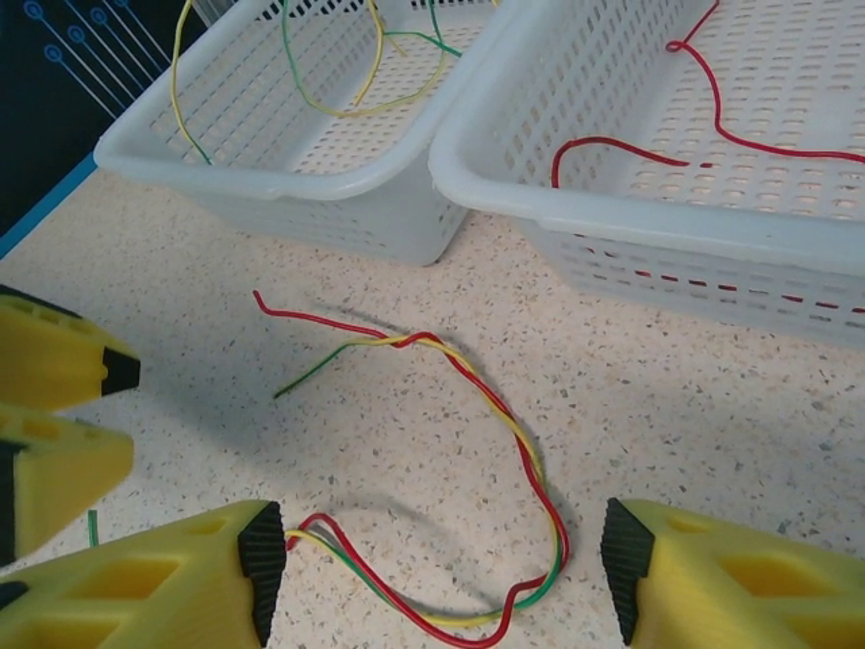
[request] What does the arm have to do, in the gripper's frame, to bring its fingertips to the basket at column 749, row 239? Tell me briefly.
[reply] Should be 8.4 cm to the right, 3.1 cm up and 7.2 cm forward.
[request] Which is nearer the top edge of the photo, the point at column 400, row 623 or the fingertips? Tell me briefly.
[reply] The fingertips are closer to the top edge than the point at column 400, row 623.
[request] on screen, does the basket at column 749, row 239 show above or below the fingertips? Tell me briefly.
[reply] In the image, the basket at column 749, row 239 is above the fingertips.
